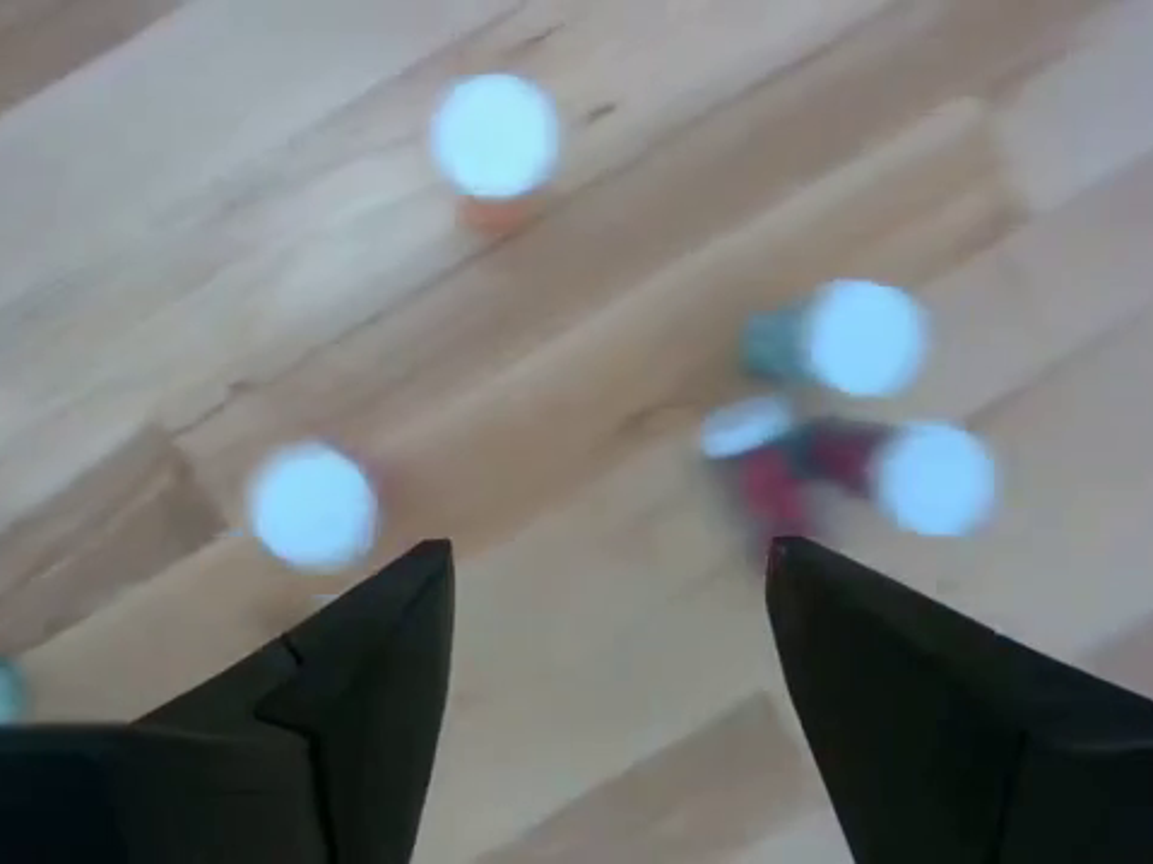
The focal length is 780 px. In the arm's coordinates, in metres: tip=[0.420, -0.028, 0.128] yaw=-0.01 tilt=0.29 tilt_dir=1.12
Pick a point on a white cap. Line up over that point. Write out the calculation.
White cap: pixel (497, 116)
Spot straight below the gripper: (520, 465)
Error right in the picture ≈ -0.012 m
Error up in the picture ≈ 0.083 m
Picture right, in the arm's axes = (cos(yaw), sin(yaw)) = (cos(-0.01), sin(-0.01)) = (1.000, -0.010)
Picture up, in the arm's axes = (-sin(yaw), cos(yaw)) = (0.010, 1.000)
Move = error right × picture right + error up × picture up = -0.012 × (1.000, -0.010) + 0.083 × (0.010, 1.000) = (-0.011, 0.083) m
Goal = tip + move = (0.420, -0.028) + (-0.011, 0.083) = (0.409, 0.055) m
Distance to move = √((-0.011)² + 0.083²) = 0.084 m
Lined up before the move (within 0.02 m)? 0.084 ≥ 0.02, so no
